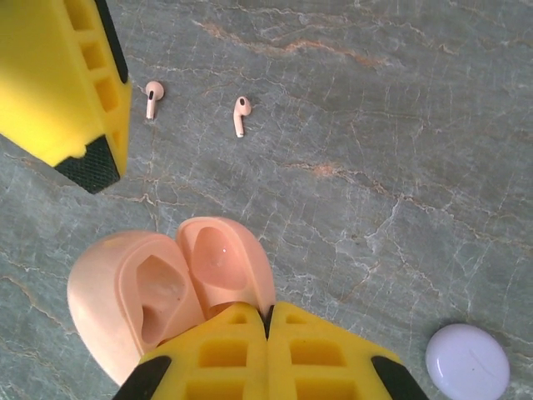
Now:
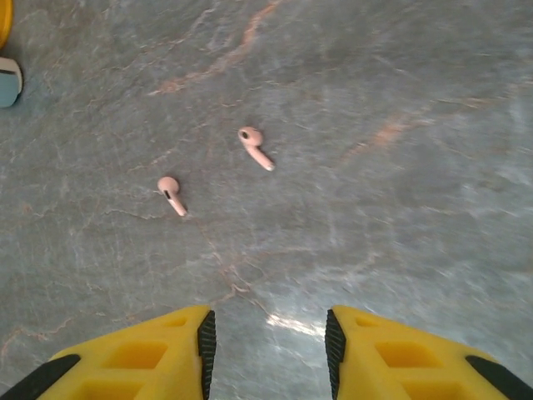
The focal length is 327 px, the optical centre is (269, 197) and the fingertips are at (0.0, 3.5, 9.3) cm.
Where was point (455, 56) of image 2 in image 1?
[389, 157]
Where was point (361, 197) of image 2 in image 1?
[281, 196]
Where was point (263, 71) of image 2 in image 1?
[283, 76]
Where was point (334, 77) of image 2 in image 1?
[320, 114]
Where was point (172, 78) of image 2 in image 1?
[219, 26]
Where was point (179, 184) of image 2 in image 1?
[163, 96]
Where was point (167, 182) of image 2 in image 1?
[157, 88]
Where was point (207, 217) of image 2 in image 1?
[166, 135]
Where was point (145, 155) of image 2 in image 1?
[153, 56]
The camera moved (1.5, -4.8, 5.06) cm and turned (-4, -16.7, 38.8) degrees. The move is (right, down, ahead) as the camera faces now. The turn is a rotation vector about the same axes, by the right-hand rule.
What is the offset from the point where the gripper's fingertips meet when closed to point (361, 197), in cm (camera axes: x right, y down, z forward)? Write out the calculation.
In image 1: (281, 196)
Lens distortion: small
Without the rotation = (281, 196) rotated by (4, 16.7, -38.8) degrees = (362, 134)
Parallax in y = 134 - 197 = -63 px
Pixels from centre = 134 - 197 = -63 px
Depth = (focal length * move down - pixels from centre * move ahead) / parallax = (327 * (-4.8) - (-63) * 5.06) / (-63) = (-1569.6 - (-318.78)) / (-63) = -1250.82 / (-63) = 19.9 cm
Right of the camera = (x - centre x) * depth / focal length = (361 - 269) * 19.9 / 327 = 5.6 cm
Down from the camera = (y - centre y) * depth / focal length = (197 - 197) * 19.9 / 327 = 0.0 cm
Offset = (right, down, depth) - fingertips = (5.6, 0.0, 19.9) - (0.0, 3.5, 9.3) = (5.6, -3.5, 10.6) cm
Would the fingertips close on that exact spot? no
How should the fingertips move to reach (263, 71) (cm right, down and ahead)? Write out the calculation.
In image 1: (283, 76)
Lens distortion: small
Without the rotation = (283, 76) rotated by (4, 16.7, -38.8) degrees = (284, 36)
Parallax in y = 36 - 71 = -35 px
Pixels from centre = 36 - 197 = -161 px
Depth = (focal length * move down - pixels from centre * move ahead) / parallax = (327 * (-4.8) - (-161) * 5.06) / (-35) = (-1569.6 - (-814.66)) / (-35) = -754.94 / (-35) = 21.6 cm
Right of the camera = (x - centre x) * depth / focal length = (263 - 269) * 21.6 / 327 = -0.4 cm
Down from the camera = (y - centre y) * depth / focal length = (71 - 197) * 21.6 / 327 = -8.3 cm
Offset = (right, down, depth) - fingertips = (-0.4, -8.3, 21.6) - (0.0, 3.5, 9.3) = (-0.4, -11.8, 12.3) cm
Would the fingertips close on that exact spot? no
